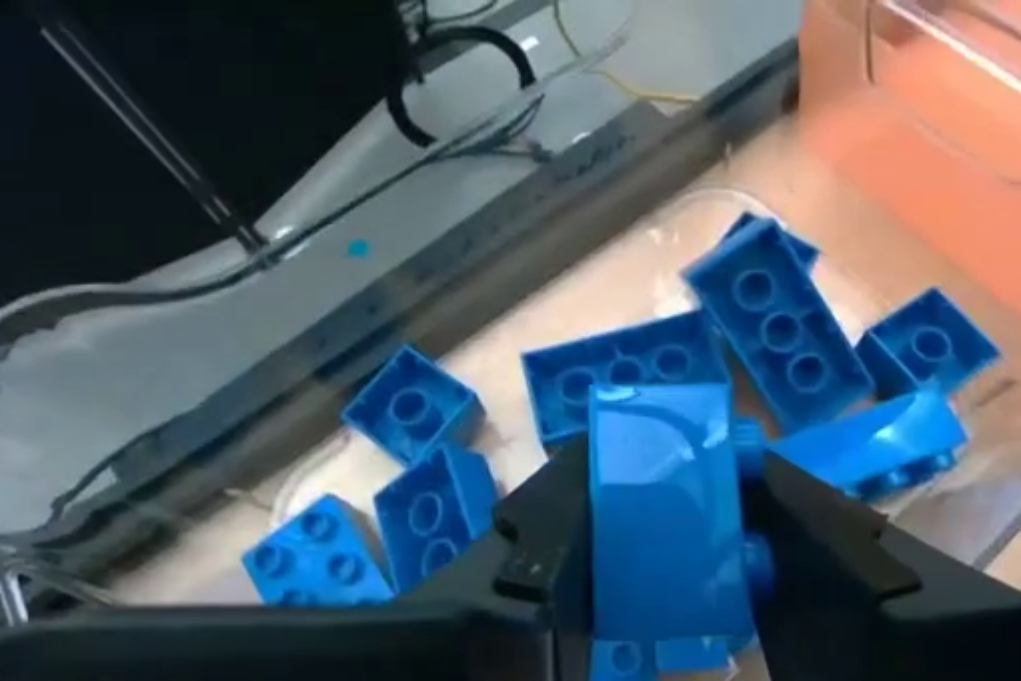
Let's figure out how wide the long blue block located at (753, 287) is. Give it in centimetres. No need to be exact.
around 3 centimetres
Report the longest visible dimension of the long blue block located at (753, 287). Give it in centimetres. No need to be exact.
around 6 centimetres
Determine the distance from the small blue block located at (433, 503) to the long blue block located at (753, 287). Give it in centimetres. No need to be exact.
around 12 centimetres
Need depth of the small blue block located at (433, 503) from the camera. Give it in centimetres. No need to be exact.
around 19 centimetres
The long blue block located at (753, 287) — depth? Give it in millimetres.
around 207 millimetres
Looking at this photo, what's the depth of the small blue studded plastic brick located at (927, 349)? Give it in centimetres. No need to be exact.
around 21 centimetres
